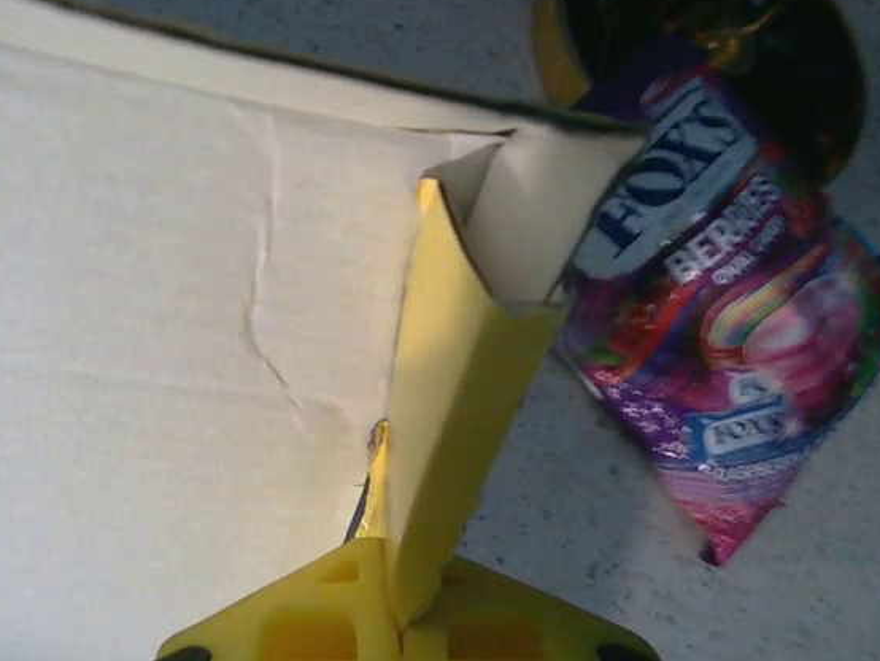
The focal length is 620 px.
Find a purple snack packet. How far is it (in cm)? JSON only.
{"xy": [728, 328], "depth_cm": 20.9}
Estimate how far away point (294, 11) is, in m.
0.239
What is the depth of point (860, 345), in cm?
21.6
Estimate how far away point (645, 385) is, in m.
0.212
